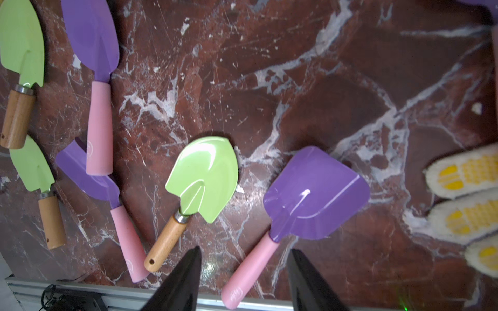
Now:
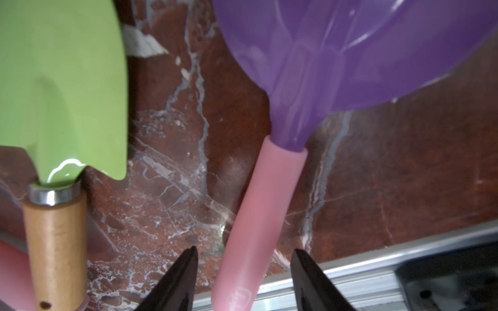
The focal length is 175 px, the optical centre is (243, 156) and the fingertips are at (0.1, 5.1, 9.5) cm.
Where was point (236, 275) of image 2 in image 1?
[240, 282]
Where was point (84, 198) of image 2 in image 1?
[188, 222]
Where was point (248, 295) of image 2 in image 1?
[241, 294]
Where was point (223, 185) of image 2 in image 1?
[245, 241]
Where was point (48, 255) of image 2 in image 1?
[165, 241]
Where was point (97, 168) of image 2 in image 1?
[200, 213]
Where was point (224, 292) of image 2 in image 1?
[231, 289]
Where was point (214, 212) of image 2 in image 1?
[236, 250]
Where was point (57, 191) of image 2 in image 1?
[183, 217]
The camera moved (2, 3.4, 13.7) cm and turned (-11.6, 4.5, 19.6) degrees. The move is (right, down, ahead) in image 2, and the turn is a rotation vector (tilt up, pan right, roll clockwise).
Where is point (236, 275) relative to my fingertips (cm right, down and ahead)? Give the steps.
In image 1: (240, 282)
Lens distortion: small, but non-square pixels can throw off triangulation
Depth by eye: about 8.5 cm
Right of the camera: about -0.3 cm
Down from the camera: about 5.4 cm
From the fingertips = (right, down, depth) - fingertips = (-0.3, 5.4, 8.5) - (0.1, 5.1, 9.5) = (-0.4, 0.3, -1.0) cm
If I closed now, would that point be between the fingertips? yes
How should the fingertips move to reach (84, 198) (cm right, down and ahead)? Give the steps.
In image 1: (188, 222)
Lens distortion: small
Corrected for the turn = (188, 222) rotated by (11.6, -4.5, -19.6) degrees = (195, 201)
Shift in x = 195 - 84 = 111 px
Pixels from centre = 195 - 243 = -48 px
Depth = (focal length * move right - pixels from centre * move ahead) / shift = (175 * 2 - (-48) * 13.7) / 111 = (350 - (-657.6)) / 111 = 1007.6 / 111 = 9.1 cm
Right of the camera = (x - centre x) * depth / focal length = (84 - 243) * 9.1 / 175 = -8.3 cm
Down from the camera = (y - centre y) * depth / focal length = (198 - 156) * 9.1 / 175 = 2.2 cm
From the fingertips = (right, down, depth) - fingertips = (-8.3, 2.2, 9.1) - (0.1, 5.1, 9.5) = (-8.4, -2.9, -0.4) cm
If I closed now, would that point be between the fingertips? no
